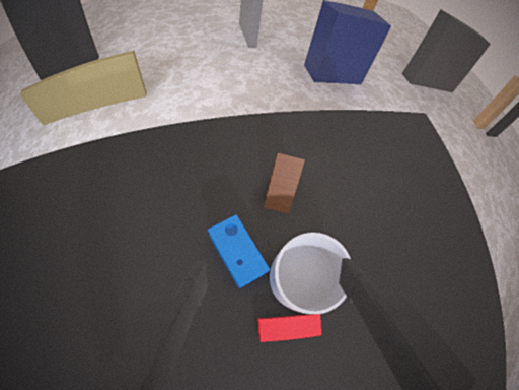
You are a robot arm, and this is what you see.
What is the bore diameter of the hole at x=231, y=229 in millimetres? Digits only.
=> 17
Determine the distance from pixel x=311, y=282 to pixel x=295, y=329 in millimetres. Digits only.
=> 73
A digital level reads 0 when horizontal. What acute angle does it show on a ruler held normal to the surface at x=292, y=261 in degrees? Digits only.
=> 90
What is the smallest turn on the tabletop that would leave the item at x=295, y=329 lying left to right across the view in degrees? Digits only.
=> 2
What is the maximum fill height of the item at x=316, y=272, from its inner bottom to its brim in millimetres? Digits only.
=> 52
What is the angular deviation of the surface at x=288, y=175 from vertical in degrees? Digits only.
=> 39
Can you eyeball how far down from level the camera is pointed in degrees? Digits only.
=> 65
